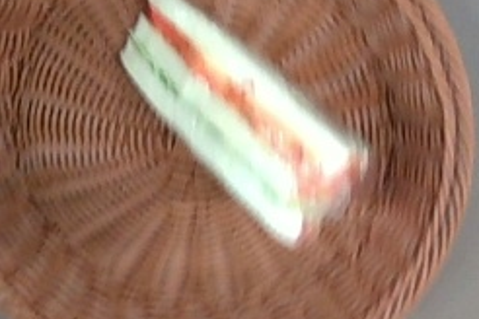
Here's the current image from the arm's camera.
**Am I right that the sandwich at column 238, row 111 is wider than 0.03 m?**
Yep

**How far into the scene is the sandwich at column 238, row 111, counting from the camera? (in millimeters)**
343 mm

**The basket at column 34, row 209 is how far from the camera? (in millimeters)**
451 mm

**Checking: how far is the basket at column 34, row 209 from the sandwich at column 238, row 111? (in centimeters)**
17.0 cm

